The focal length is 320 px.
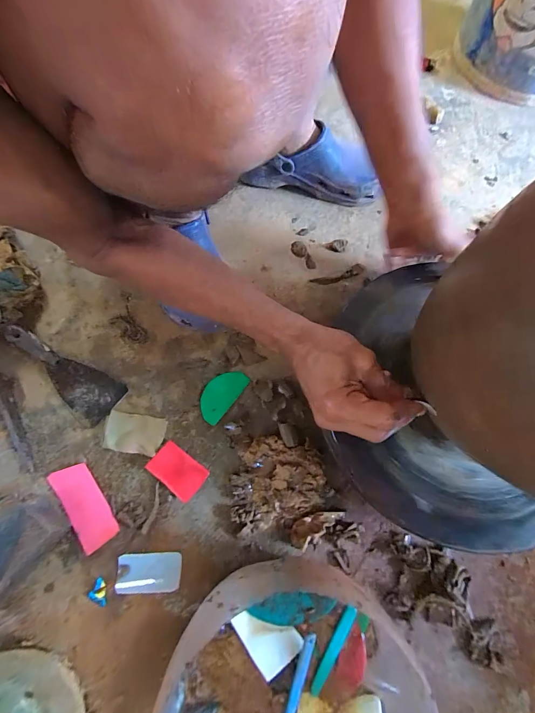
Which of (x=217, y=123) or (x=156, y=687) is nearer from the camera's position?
(x=217, y=123)

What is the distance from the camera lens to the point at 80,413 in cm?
43.5

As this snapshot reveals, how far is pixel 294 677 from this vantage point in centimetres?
34.9

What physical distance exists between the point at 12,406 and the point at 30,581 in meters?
0.217

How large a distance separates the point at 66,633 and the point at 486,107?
1.104 meters

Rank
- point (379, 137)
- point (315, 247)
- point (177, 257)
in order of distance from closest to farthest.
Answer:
point (177, 257)
point (379, 137)
point (315, 247)

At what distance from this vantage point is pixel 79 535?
39.0cm

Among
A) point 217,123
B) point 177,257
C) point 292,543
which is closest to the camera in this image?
point 217,123

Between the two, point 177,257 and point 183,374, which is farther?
point 183,374

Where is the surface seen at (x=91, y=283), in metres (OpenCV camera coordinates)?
(-0.271, -0.112, 0.489)

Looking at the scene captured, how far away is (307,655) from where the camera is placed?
349 mm

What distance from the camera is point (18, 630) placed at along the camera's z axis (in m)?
0.370

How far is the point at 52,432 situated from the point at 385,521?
46.1 centimetres

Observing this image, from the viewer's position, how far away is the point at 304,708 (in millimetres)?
350

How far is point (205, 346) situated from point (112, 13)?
0.386m

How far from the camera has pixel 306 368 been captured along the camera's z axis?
0.986 feet

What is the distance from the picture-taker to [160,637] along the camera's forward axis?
377mm

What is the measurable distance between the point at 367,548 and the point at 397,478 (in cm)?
13.2

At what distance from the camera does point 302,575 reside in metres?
0.305

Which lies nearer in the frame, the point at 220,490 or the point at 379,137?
the point at 379,137

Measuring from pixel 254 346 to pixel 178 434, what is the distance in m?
0.164

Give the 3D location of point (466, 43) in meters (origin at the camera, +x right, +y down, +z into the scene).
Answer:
(0.393, -0.617, 0.627)

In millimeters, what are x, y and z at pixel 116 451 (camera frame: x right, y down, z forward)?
(-203, 127, 426)
